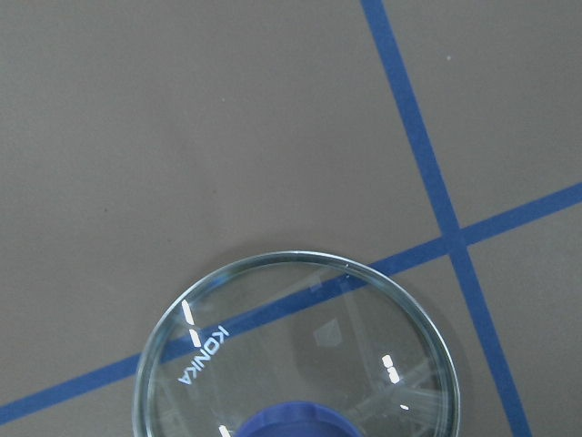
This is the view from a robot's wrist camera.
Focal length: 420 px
Input: Quick one: depth of the surface at (436, 276)? [mm] Just the number.
Output: 229
Input: Need depth of the surface at (40, 375) from the camera. [mm] Just the number.
Output: 235
Input: the depth at the surface at (477, 393)? [mm] Just the number.
Output: 237
Input: Determine the distance from the surface at (436, 276) to the surface at (28, 102). [mm] Just the number.
Output: 234
Input: Straight-line distance, the surface at (450, 98) to the surface at (477, 393)? [mm] Just the number.
Output: 163
